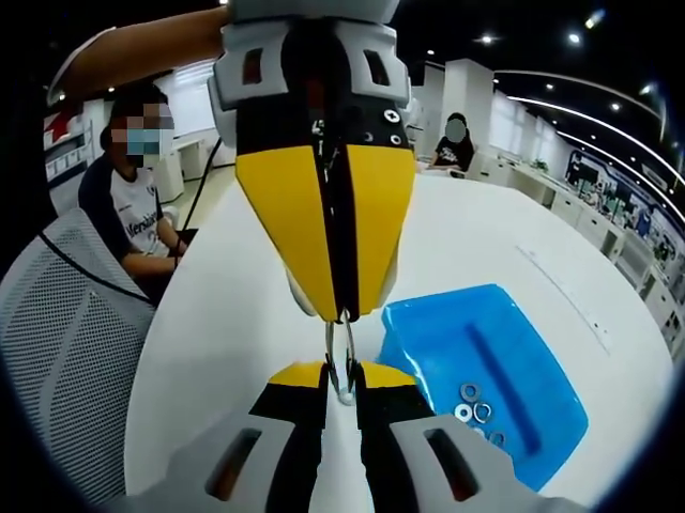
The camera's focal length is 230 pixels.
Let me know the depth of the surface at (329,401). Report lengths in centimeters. 14
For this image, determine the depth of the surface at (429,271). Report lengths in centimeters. 27
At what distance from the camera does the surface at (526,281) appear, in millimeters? 261
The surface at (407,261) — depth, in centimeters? 29
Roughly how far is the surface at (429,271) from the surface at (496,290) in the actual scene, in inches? 4
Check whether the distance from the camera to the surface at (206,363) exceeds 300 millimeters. no
